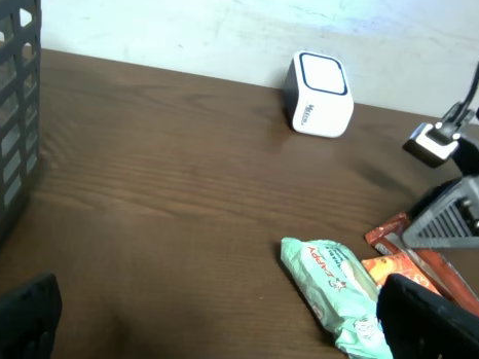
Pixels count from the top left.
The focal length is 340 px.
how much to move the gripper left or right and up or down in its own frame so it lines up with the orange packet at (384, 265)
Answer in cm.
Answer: The in-plane displacement from the gripper axis to the orange packet at (384, 265) amounts to 15.2 cm right and 13.4 cm down.
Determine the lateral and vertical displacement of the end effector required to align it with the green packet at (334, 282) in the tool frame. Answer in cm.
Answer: To center the green packet at (334, 282) on the tool axis, the gripper moves 9.2 cm right and 11.6 cm down.
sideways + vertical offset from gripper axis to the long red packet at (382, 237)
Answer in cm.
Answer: Move the gripper 17.4 cm right and 13.9 cm down.
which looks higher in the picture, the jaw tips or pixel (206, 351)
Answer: In the picture, the jaw tips appear higher than pixel (206, 351).
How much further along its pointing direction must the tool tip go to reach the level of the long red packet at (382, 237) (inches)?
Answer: Approx. 8.4 in.
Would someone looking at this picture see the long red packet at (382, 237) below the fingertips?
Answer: No.
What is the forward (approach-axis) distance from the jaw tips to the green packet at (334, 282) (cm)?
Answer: Approx. 12.5 cm.
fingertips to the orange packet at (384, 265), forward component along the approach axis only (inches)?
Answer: Estimated 6.4 in.
